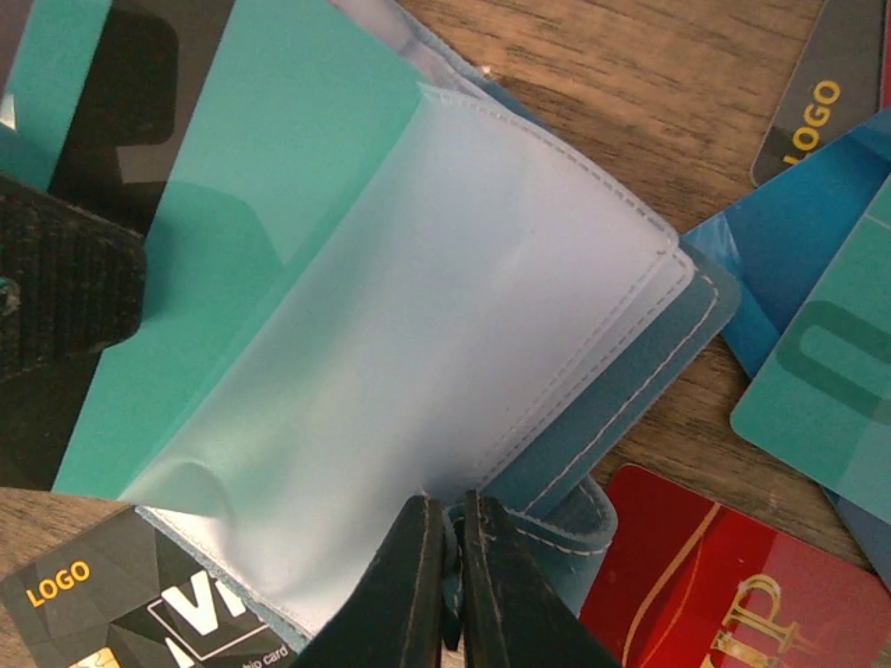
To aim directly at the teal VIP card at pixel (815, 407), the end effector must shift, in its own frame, up.
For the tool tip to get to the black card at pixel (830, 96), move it 6.4 centimetres right, 6.9 centimetres up and 3.0 centimetres forward.
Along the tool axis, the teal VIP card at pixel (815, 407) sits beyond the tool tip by 0.7 centimetres.
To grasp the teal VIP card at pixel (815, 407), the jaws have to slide right.
